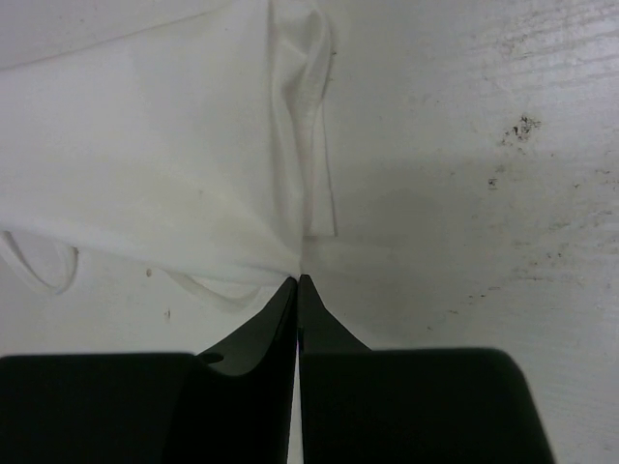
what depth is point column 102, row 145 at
Close to 20.8 cm.

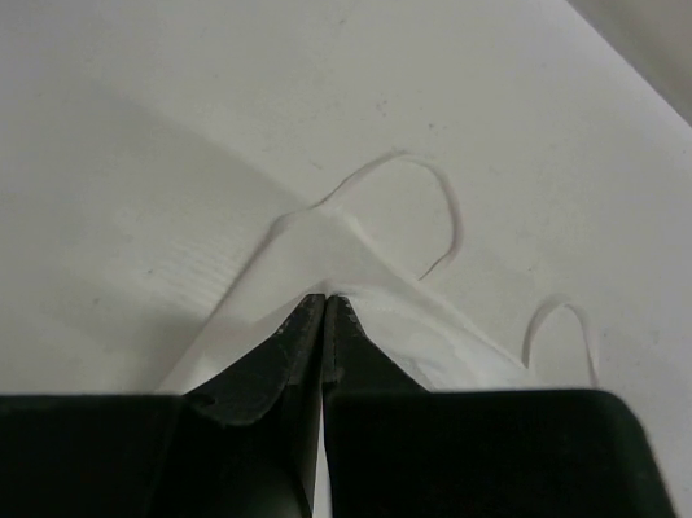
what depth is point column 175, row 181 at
Close to 26.3 cm.

